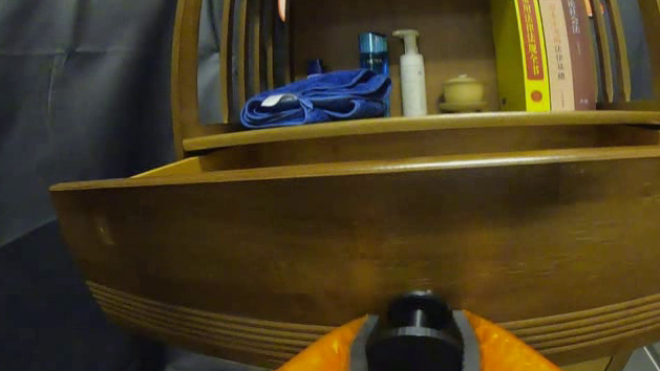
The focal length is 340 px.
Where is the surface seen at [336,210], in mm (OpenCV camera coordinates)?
(3, 13, 153)

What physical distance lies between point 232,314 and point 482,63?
0.664 metres

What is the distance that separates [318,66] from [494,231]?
612 mm

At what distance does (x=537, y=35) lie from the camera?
1.289 ft

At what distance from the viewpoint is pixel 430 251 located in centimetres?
14.6

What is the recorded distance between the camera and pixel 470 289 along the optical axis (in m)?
0.145

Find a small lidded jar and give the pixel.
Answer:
[463,93]

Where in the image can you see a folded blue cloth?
[317,97]

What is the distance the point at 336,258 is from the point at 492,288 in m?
0.077

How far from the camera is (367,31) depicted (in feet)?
2.124

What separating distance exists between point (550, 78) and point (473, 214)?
1.402 feet

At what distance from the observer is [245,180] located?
0.160 metres

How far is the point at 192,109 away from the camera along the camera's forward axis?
379 millimetres

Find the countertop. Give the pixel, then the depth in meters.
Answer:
(608, 118), 0.244 meters

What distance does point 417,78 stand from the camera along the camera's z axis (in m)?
0.602

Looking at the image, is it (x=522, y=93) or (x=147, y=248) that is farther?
(x=522, y=93)

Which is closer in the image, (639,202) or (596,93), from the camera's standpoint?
(639,202)

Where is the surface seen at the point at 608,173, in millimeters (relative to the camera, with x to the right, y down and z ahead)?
(123, -5, 114)

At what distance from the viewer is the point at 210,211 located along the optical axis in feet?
0.562

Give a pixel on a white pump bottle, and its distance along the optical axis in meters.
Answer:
[411, 72], 0.601 meters

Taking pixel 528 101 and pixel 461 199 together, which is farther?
pixel 528 101

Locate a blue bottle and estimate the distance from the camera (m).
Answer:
(373,50), 0.601 m
